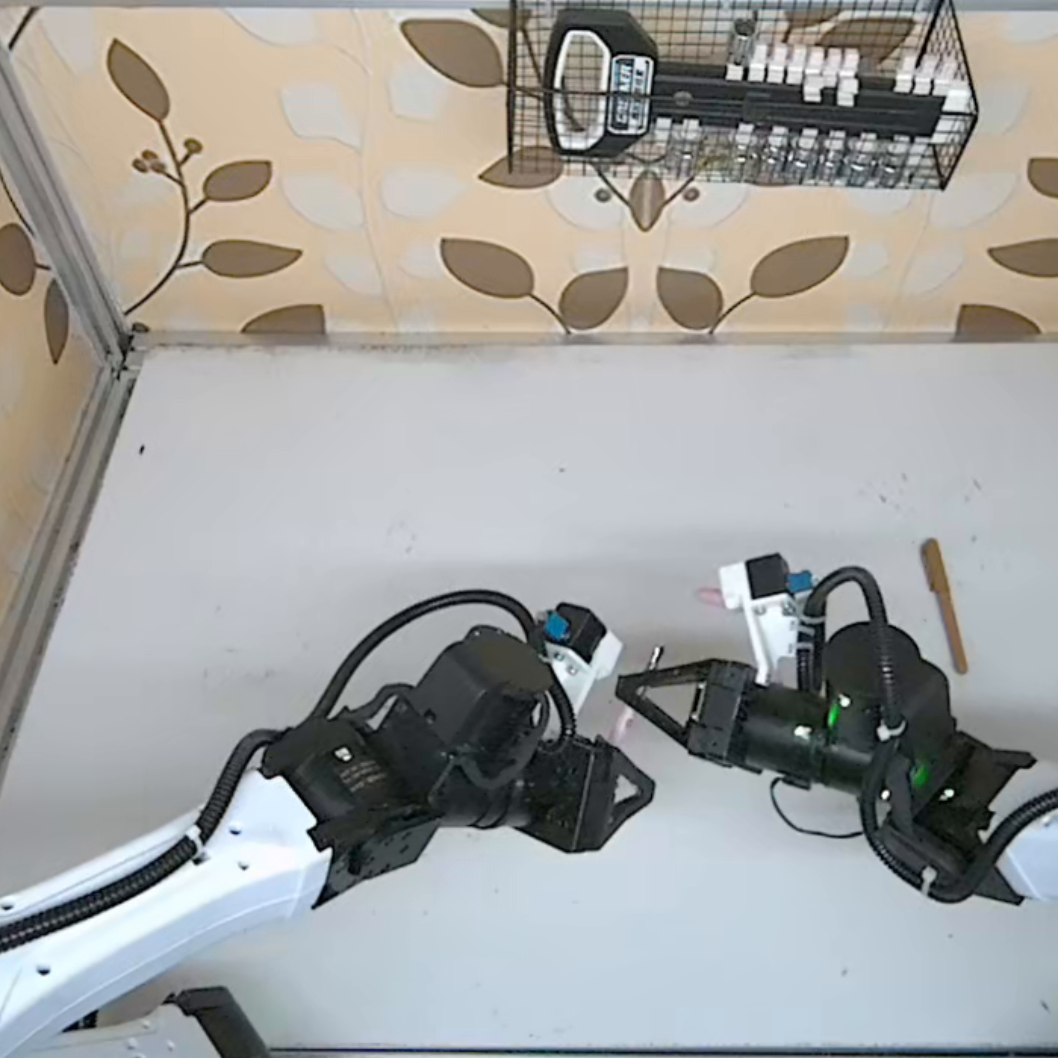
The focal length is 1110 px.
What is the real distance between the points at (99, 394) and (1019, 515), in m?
0.98
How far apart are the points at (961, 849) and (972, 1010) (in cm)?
25.5
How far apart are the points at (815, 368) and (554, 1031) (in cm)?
71.6
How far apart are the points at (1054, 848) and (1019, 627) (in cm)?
44.1
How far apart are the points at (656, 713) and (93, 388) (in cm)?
81.3
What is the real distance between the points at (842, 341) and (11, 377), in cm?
85.7
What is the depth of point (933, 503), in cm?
108.5
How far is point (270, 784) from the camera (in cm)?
55.7
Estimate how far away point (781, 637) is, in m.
0.76
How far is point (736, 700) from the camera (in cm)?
71.1
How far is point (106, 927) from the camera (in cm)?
47.5
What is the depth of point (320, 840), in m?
0.54
